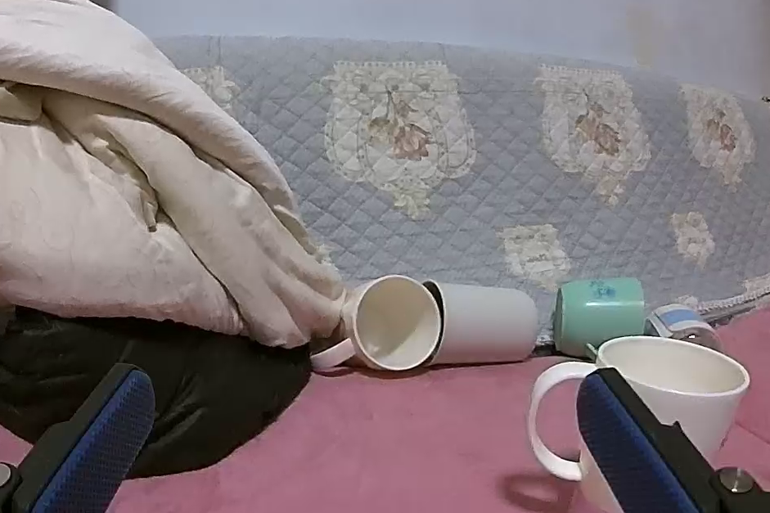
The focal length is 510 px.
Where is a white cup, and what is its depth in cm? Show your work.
Position in the image: (389, 317)
Endpoints: (376, 369), (377, 279)
Span in pixels = sqrt((377 - 376)^2 + (369 - 279)^2) = 90 px
Real span ≈ 7.7 cm
Depth = focal length * real span / span in pixels = 510 * 7.7 / 90 = 43.6 cm
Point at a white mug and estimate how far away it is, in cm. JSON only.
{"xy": [488, 325], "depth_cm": 44.8}
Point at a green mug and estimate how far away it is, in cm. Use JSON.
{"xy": [593, 310], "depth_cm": 46.6}
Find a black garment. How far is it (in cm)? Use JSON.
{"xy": [221, 387], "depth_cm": 30.4}
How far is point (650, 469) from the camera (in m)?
0.069
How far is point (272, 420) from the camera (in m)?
0.335
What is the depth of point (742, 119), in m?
0.713
